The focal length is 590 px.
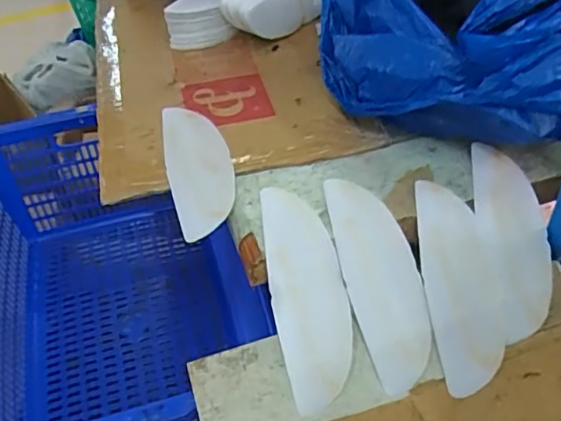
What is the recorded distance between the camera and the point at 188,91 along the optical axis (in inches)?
29.90

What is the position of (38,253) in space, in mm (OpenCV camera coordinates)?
(-456, 81, 1121)

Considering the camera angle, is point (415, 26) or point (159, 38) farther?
point (159, 38)

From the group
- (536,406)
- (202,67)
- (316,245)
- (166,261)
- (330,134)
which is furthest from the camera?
(166,261)

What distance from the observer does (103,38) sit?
87.9 cm

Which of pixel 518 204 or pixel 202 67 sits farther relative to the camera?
pixel 202 67

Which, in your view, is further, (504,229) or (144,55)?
(144,55)

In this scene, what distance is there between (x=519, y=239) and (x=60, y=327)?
76.3 centimetres

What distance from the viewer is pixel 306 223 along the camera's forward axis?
0.578m

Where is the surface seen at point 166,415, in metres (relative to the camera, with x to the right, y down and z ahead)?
(-0.123, 0.221, 0.638)

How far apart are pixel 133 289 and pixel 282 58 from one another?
0.498 meters

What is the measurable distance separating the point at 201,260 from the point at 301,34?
17.08 inches

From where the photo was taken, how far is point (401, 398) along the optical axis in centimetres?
51.2

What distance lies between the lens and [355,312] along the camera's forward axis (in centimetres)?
55.6

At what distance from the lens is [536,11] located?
57.3 centimetres

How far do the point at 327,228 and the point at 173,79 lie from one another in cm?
32.9

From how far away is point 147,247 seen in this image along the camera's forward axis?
3.645 ft

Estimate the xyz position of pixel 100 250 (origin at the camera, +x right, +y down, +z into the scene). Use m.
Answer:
(-0.338, 0.076, 1.114)

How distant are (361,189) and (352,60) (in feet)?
0.471

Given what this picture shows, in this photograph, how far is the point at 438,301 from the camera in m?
0.549

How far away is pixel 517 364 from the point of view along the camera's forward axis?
521mm

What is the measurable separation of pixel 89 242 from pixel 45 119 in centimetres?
24.6

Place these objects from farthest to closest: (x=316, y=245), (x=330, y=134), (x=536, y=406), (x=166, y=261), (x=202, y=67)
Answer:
(x=166, y=261)
(x=202, y=67)
(x=330, y=134)
(x=316, y=245)
(x=536, y=406)
